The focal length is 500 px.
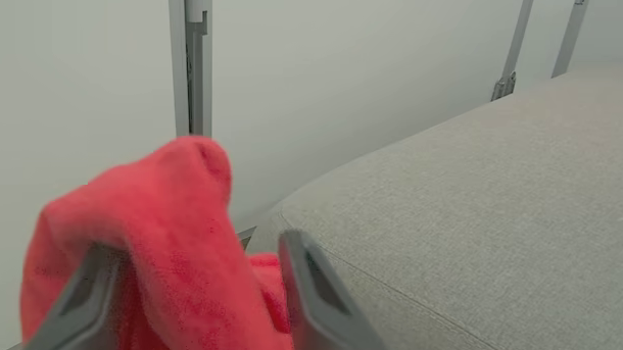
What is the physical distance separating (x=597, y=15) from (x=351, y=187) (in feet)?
3.645

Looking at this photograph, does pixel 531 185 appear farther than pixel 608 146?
No

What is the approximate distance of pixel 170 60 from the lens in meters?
0.708

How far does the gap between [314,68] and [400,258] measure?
549 millimetres

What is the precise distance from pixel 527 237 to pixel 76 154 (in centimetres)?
53.8

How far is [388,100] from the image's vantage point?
118.3 centimetres

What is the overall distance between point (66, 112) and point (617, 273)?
1.995 feet

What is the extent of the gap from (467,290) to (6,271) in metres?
0.564

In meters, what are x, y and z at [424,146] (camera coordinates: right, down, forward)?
(0.147, -0.037, 0.709)

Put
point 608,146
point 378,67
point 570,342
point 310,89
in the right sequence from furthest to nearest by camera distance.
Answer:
point 378,67
point 310,89
point 608,146
point 570,342

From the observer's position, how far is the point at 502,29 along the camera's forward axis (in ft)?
4.720

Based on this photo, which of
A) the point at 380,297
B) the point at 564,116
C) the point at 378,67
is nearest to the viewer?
the point at 380,297

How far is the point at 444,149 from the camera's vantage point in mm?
683

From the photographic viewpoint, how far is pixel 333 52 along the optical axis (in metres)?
0.975

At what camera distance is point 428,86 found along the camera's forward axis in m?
1.287

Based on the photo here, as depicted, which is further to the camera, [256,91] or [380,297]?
[256,91]

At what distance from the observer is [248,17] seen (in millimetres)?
791

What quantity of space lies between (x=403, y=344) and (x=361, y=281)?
6.8 centimetres

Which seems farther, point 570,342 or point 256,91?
point 256,91

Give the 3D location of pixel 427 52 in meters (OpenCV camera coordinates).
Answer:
(0.256, -0.276, 1.219)

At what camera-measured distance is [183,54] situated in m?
0.724

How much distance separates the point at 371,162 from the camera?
0.664m

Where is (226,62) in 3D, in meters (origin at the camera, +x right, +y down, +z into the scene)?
(-0.134, -0.177, 0.789)
